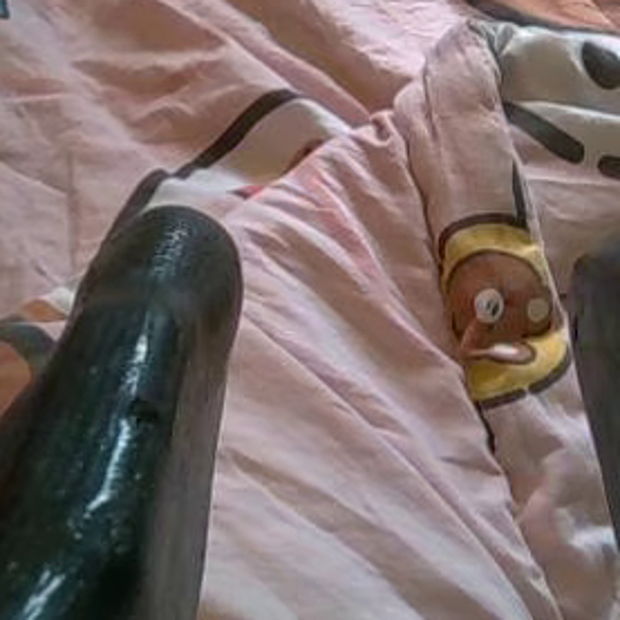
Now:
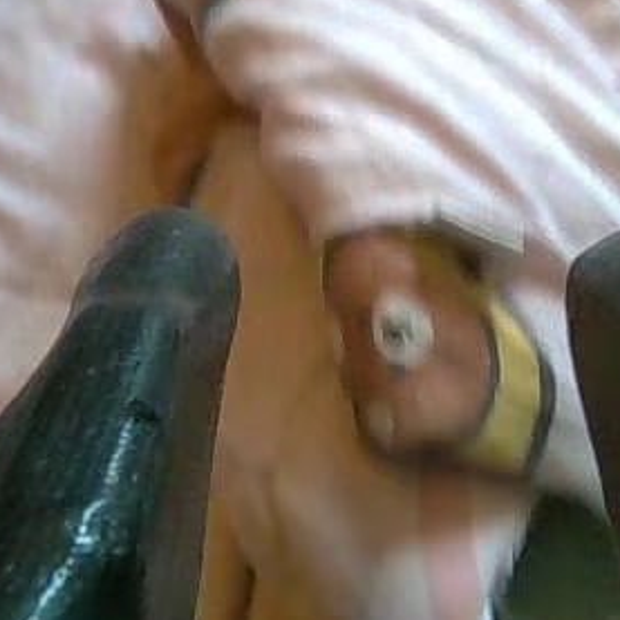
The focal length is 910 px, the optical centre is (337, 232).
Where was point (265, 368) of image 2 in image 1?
out of view
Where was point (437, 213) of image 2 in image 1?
out of view
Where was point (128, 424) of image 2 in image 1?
on the gripper
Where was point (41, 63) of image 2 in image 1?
out of view
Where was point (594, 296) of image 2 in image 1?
on the gripper
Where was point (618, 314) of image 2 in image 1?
on the gripper
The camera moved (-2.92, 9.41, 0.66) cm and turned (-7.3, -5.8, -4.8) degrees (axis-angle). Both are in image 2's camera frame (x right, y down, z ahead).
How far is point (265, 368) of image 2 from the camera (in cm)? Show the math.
Same point in image 1: out of view, so can't triangulate
Estimated depth ≈ 21.4 cm
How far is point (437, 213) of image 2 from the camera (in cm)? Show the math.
Same point in image 1: out of view, so can't triangulate
Estimated depth ≈ 20.0 cm
